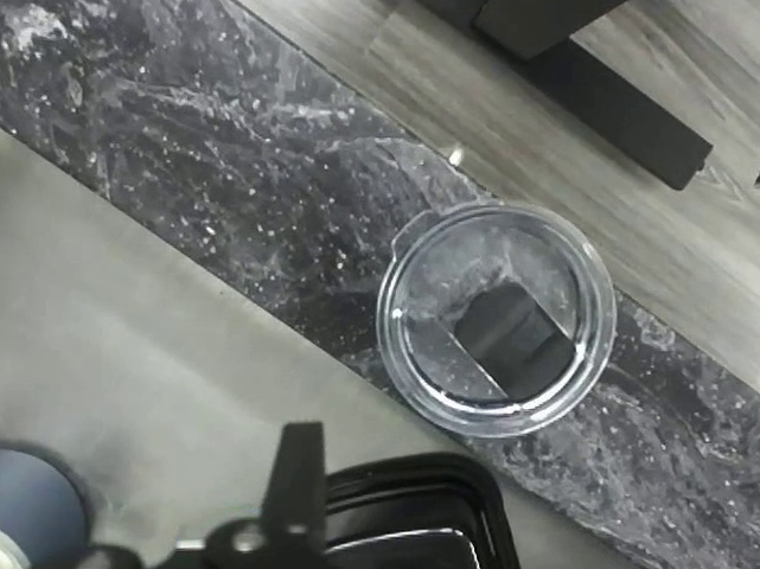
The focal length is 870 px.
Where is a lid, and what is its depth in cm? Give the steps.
Location: (496, 296)
Opposite edges: (377, 320), (614, 320)
Apparent span = 614 - 377 = 237 px
Physical span ~ 8.8 cm
Distance from the camera = focal length * physical span / apparent span = 870 * 8.8 / 237 = 32.3 cm
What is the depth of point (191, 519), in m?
0.50
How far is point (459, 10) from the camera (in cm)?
106.7
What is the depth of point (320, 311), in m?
0.33
